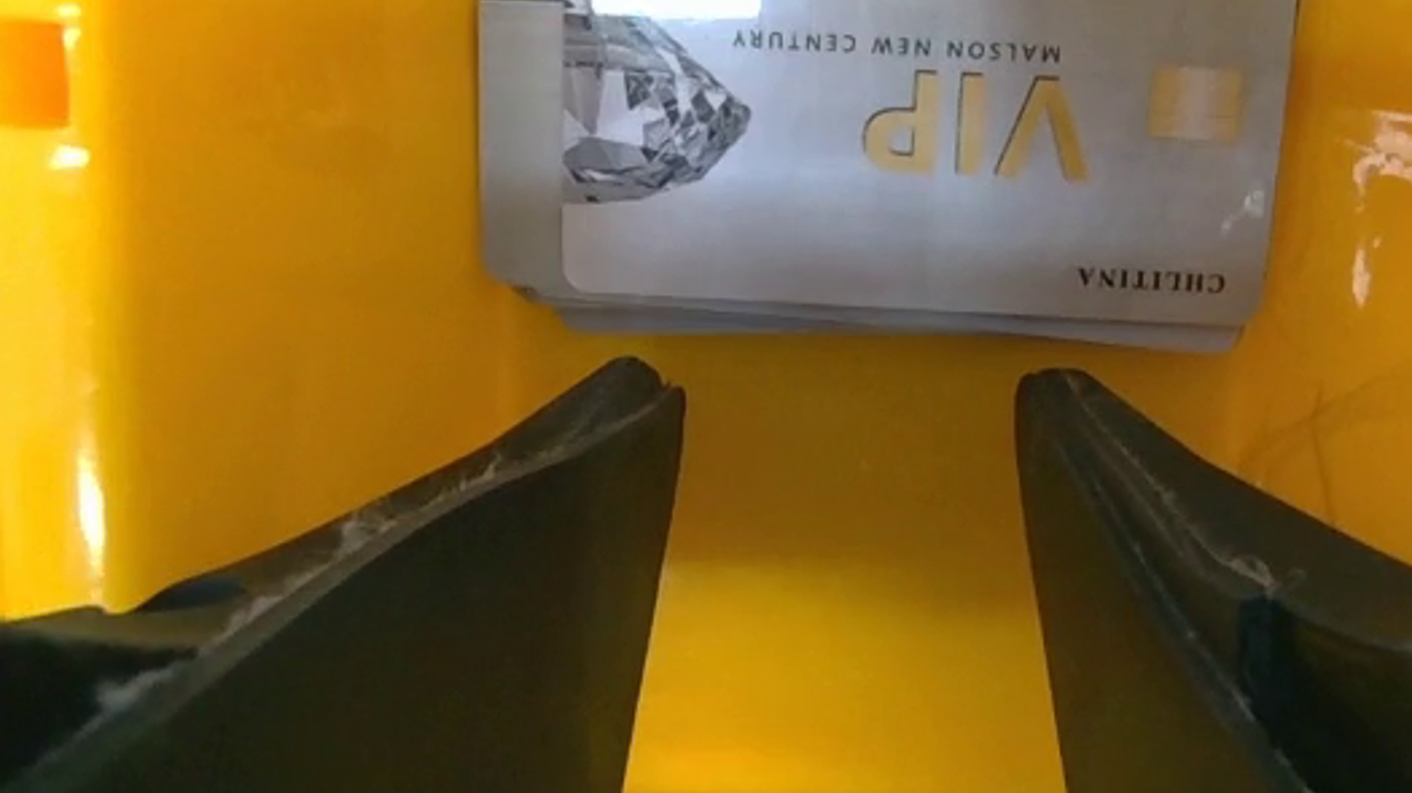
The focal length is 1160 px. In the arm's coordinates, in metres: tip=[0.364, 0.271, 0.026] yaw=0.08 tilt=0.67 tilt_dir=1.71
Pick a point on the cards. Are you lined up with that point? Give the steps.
Cards: at (888, 211)
Where the gripper would land if lowered straight down: (841, 367)
Error right in the picture ≈ 0.006 m
Error up in the picture ≈ 0.023 m
Picture right, in the arm's axes = (cos(yaw), sin(yaw)) = (cos(0.08), sin(0.08)) = (0.997, 0.080)
Picture up, in the arm's axes = (-sin(yaw), cos(yaw)) = (-0.080, 0.997)
Move = error right × picture right + error up × picture up = 0.006 × (0.997, 0.080) + 0.023 × (-0.080, 0.997) = (0.004, 0.023) m
Target = tip + move = (0.364, 0.271) + (0.004, 0.023) = (0.368, 0.294) m
Length of the move = √(0.004² + 0.023²) = 0.023 m
Lined up (within 0.02 m)? 0.023 ≥ 0.02, so no
